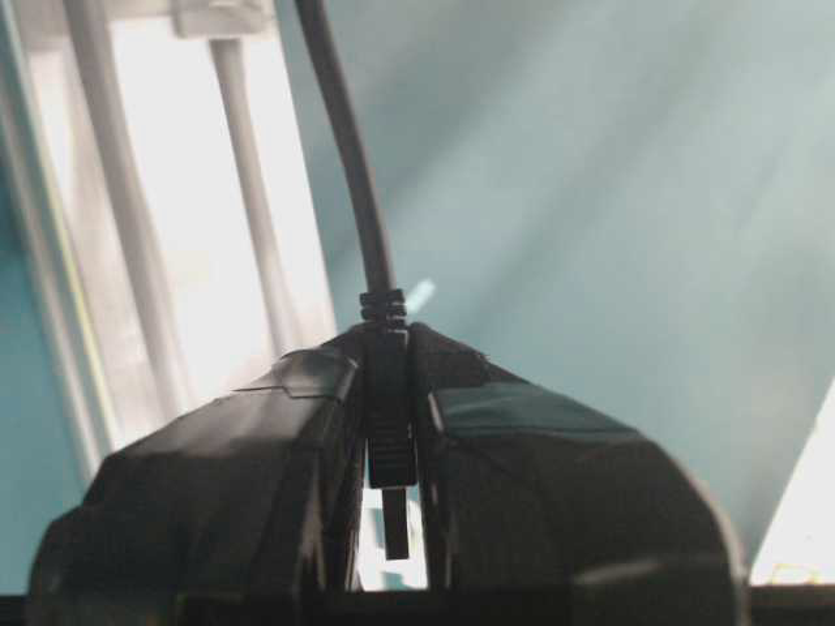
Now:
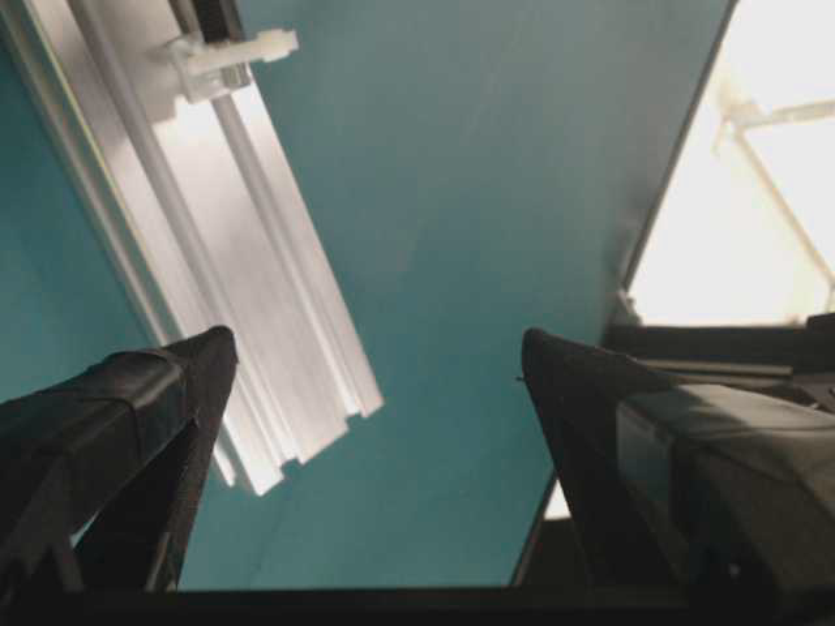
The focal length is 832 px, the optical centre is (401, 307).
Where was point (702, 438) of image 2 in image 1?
on the gripper
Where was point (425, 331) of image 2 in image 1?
out of view
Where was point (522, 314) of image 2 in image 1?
out of view
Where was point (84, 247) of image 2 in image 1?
out of view
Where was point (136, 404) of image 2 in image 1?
on the gripper
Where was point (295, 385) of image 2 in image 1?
out of view
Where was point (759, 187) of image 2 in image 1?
out of view
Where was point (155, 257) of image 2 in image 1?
out of view
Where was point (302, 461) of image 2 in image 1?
out of view
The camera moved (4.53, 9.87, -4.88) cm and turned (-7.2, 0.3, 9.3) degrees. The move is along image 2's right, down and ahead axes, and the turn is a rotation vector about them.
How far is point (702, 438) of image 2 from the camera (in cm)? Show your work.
Same point in image 1: it moves with the camera, so can't triangulate
Depth by eye ≈ 9.1 cm
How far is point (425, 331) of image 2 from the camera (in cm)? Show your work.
Same point in image 1: out of view, so can't triangulate
Depth by eye ≈ 35.3 cm
